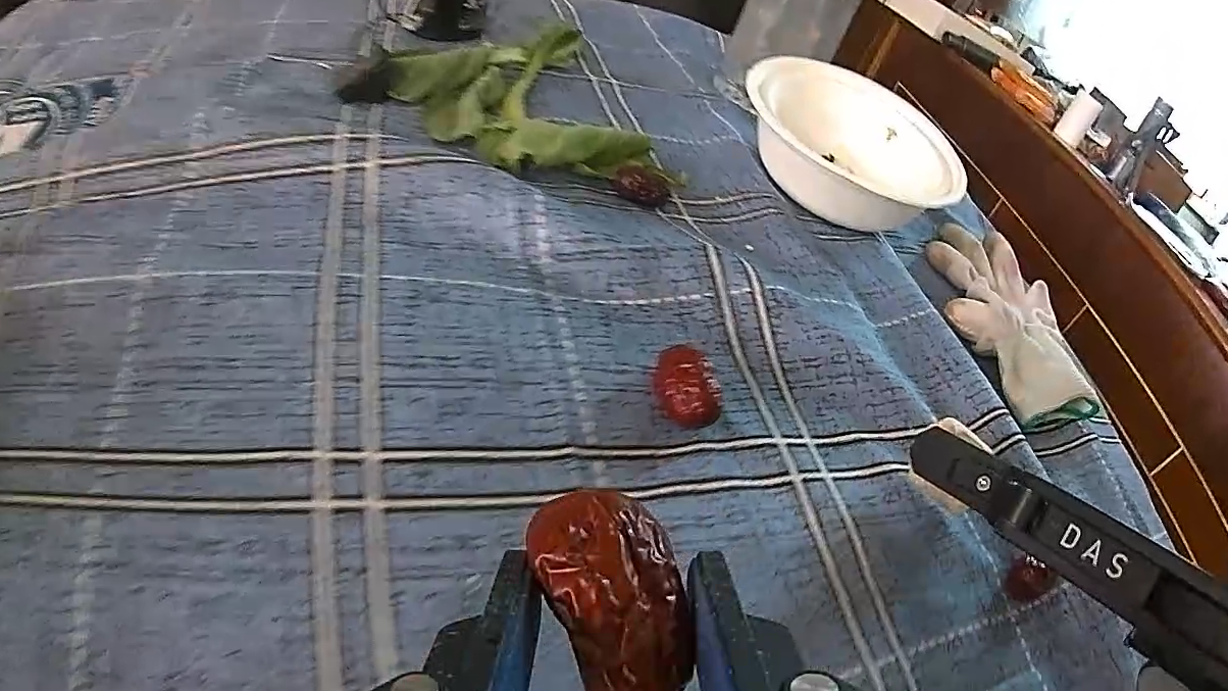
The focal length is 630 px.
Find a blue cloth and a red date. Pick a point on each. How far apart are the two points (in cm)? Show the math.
Blue cloth: pixel (291, 365), depth ≈ 17.9 cm
Red date: pixel (603, 558), depth ≈ 10.8 cm
Difference across the image ≈ 10.7 cm
Depth difference = 17.9 − 10.8 = 7.1 cm
Total distance = √(difference across the image² + depth difference²) = √(10.7² + 7.1²) = 12.8 cm
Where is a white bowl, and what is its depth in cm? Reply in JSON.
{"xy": [891, 167], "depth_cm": 37.2}
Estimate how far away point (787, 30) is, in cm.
39.3
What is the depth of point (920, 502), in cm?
22.7
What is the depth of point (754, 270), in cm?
25.8
